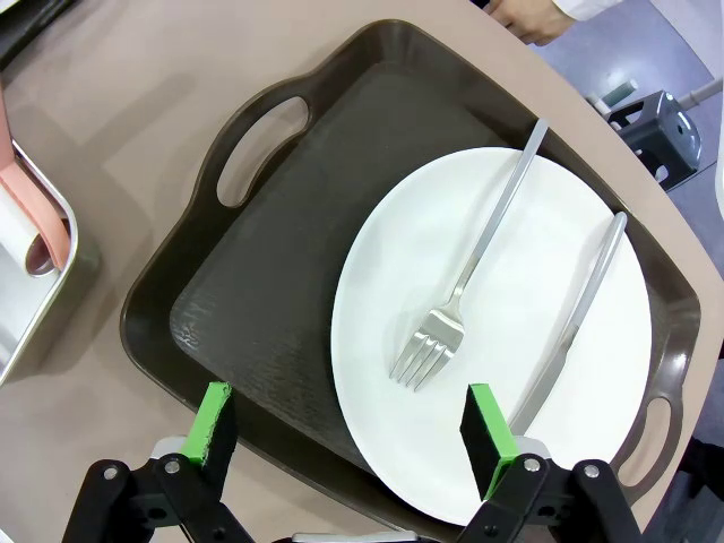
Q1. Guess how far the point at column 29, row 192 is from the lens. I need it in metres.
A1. 0.167 metres

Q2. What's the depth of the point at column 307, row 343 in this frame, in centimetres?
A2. 24.2 centimetres

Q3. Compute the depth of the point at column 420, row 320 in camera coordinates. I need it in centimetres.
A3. 24.2 centimetres

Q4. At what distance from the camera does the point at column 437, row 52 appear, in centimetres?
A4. 26.3 centimetres

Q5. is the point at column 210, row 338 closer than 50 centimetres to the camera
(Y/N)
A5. Y

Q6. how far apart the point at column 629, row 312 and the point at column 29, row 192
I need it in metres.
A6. 0.412 metres

